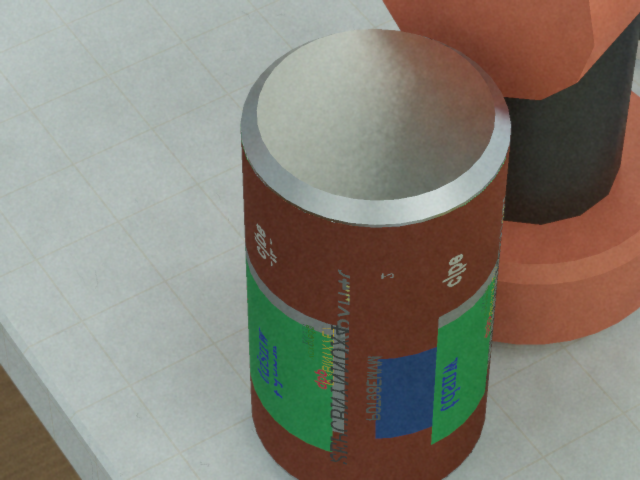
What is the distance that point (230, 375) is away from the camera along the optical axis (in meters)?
0.662

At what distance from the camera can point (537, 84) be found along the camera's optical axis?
0.588 m

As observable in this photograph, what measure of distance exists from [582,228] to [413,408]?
0.283ft

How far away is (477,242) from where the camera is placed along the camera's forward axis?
0.564 m

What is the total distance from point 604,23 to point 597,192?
9.6cm

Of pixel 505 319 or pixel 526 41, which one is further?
pixel 505 319

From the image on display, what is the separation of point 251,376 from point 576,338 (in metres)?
0.099

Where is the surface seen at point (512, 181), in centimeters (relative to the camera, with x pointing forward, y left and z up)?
(64.1, -5.3, 1.6)

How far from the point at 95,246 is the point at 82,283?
0.015 m

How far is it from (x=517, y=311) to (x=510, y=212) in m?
0.028

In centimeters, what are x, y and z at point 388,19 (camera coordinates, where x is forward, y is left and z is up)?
(75.8, -2.2, 7.2)

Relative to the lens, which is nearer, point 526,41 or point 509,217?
point 526,41

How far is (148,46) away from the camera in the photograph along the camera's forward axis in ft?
2.460

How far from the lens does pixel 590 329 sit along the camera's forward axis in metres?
0.664

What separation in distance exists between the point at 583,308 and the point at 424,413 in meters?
0.075

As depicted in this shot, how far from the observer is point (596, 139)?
2.080ft

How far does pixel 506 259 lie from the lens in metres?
0.644

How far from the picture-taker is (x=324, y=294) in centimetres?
56.5

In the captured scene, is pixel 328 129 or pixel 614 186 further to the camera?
pixel 614 186

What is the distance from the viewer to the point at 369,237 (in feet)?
1.790

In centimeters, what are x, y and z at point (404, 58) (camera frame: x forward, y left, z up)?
(57.3, -2.1, 4.5)
